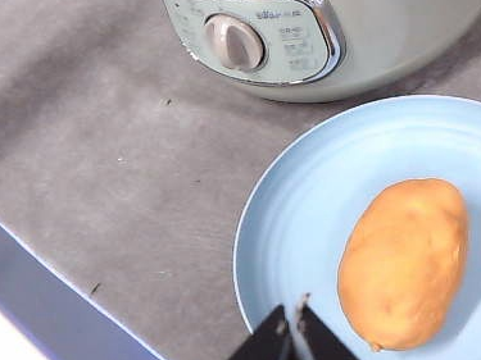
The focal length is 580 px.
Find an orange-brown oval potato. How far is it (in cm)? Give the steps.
Position in the image: (405, 249)
Opposite edges: (375, 348), (431, 178)
Size in pixels = sqrt((431 - 375)^2 + (348 - 178)^2) = 179 px
Physical size ≈ 9.2 cm
Depth = focal length * physical size / size in pixels = 580 * 9.2 / 179 = 29.8 cm
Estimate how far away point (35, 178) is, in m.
0.459
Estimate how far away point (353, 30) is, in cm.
33.9
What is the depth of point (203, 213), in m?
0.398
